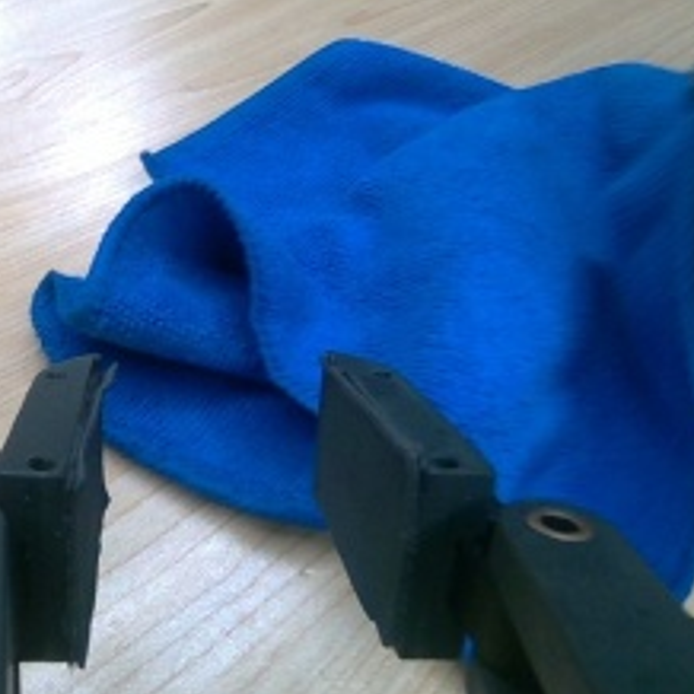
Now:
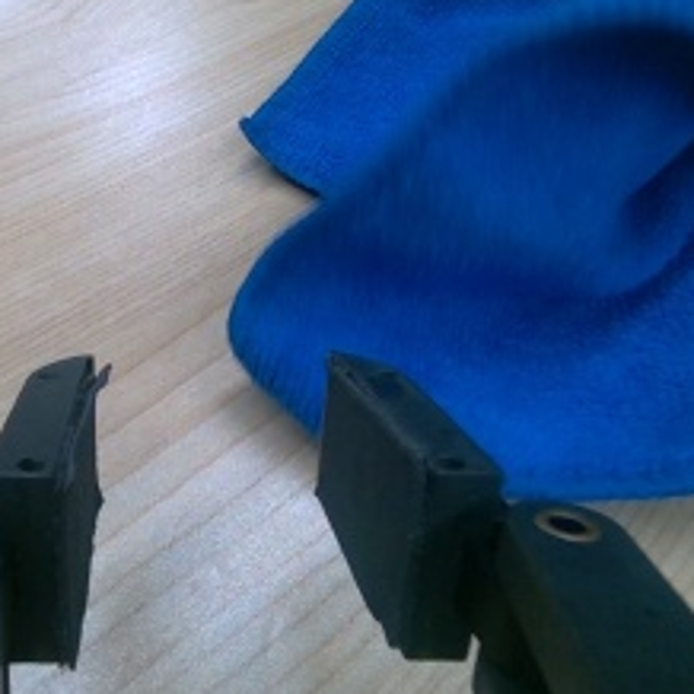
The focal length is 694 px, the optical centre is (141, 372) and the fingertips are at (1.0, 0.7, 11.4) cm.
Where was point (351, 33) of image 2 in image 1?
[267, 105]
